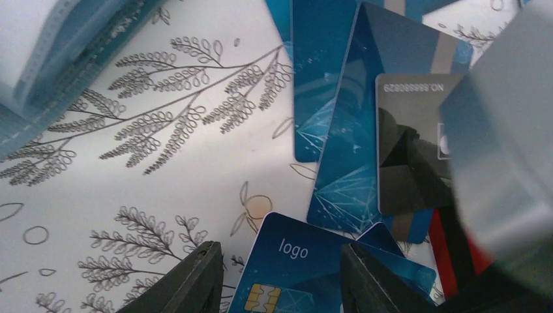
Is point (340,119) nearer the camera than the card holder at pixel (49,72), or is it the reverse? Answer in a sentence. That would be the card holder at pixel (49,72).
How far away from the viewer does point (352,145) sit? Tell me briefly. Close to 107 millimetres.
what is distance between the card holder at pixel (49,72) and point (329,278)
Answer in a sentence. It comes to 109 millimetres.
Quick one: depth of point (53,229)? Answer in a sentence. Point (53,229) sits about 86 millimetres away.
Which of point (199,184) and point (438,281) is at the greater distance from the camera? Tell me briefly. Looks like point (438,281).
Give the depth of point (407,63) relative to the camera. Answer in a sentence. Point (407,63) sits about 111 millimetres away.
